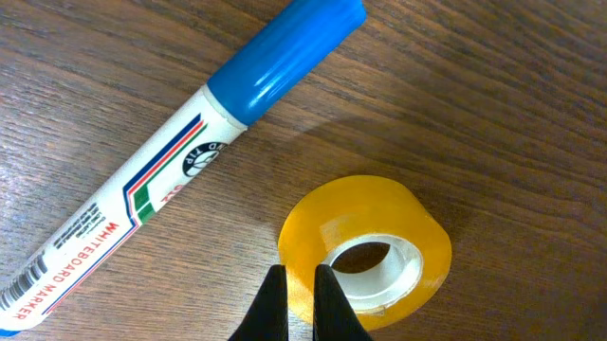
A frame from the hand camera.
Prompt: From fingertips to the tape roll, what's the distance?
[A] 4.5 cm
[B] 2.9 cm
Response: [B] 2.9 cm

Prompt: Can you tell me how I should move the hand, sideways, vertically and forward or back, to get to the blue-capped white marker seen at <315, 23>?
[A] right: 0.3 cm; down: 7.2 cm; forward: 0.4 cm
[B] right: 0.3 cm; up: 7.2 cm; forward: 0.4 cm
Response: [B] right: 0.3 cm; up: 7.2 cm; forward: 0.4 cm

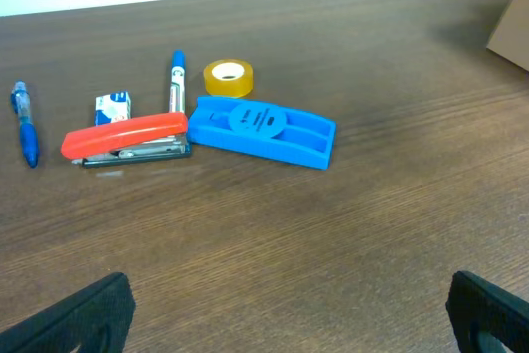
Prompt: From fingertips to the yellow tape roll, what's the distance?
[A] 6.5 cm
[B] 14.4 cm
[C] 31.5 cm
Response: [C] 31.5 cm

Prompt: Can you tell me how I should move the hand, sideways, vertically and forward or back, to get to the marker seen at <177, 88>?
[A] left: 12.6 cm; up: 0.2 cm; forward: 28.1 cm
[B] right: 12.6 cm; up: 0.2 cm; forward: 28.1 cm
Response: [A] left: 12.6 cm; up: 0.2 cm; forward: 28.1 cm

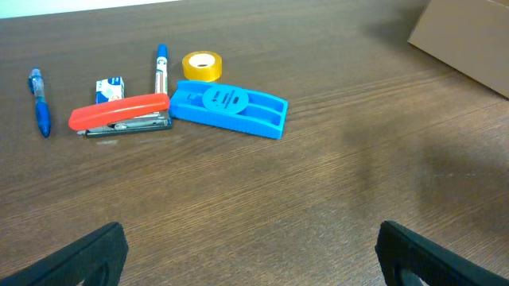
Prompt: From fingertips to the marker seen at <161, 62>, what's the distance?
[A] 33.2 cm
[B] 17.3 cm
Response: [A] 33.2 cm

Prompt: Can you tell me how I should move the hand, sideways, vertically and forward or back, to get to the yellow tape roll?
[A] left: 7.3 cm; up: 1.5 cm; forward: 30.1 cm
[B] right: 7.3 cm; up: 1.5 cm; forward: 30.1 cm
Response: [A] left: 7.3 cm; up: 1.5 cm; forward: 30.1 cm

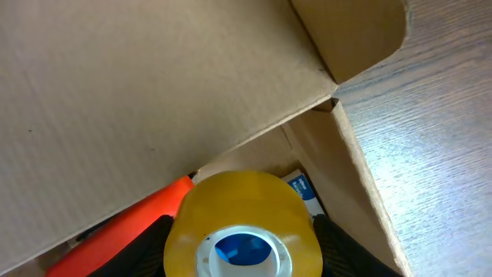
Prompt: From fingertips to the tape roll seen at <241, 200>, what's the distance?
[A] 0.5 cm
[B] 2.5 cm
[C] 1.2 cm
[D] 5.5 cm
Response: [B] 2.5 cm

